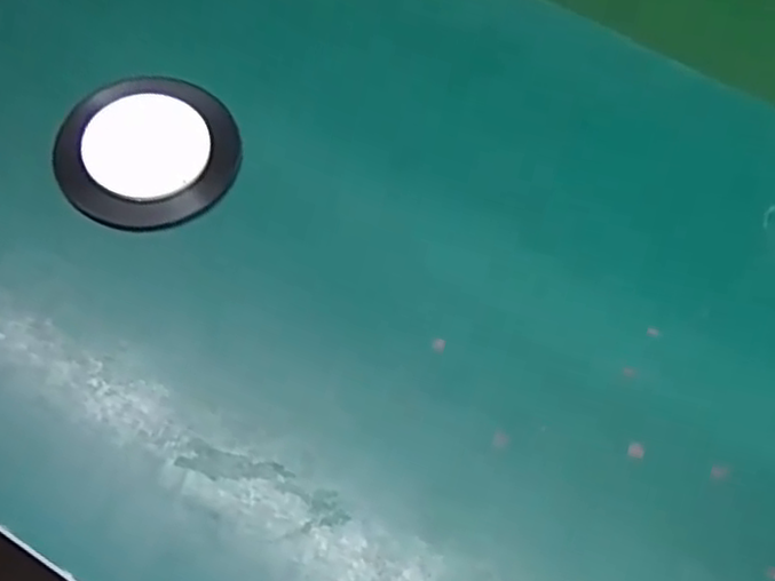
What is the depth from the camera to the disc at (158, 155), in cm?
43.1
